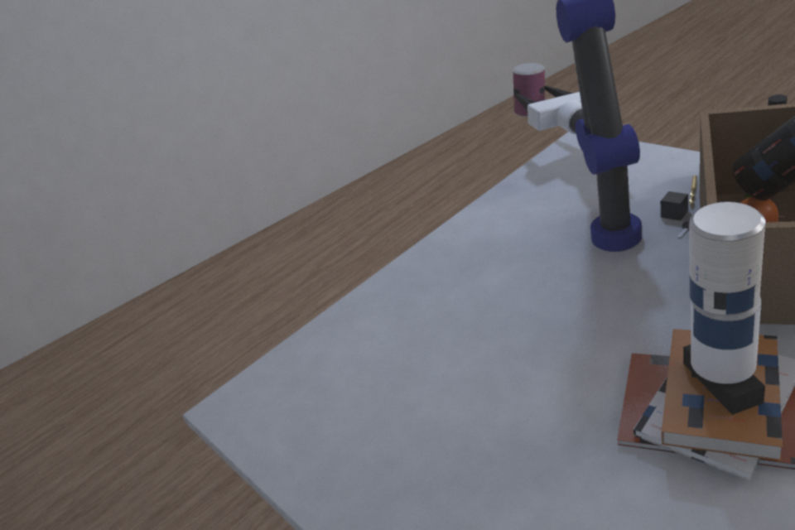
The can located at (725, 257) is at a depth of 0.73 m.
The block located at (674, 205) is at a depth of 1.25 m.
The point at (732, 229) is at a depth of 0.72 m.
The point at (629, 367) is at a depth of 0.99 m.
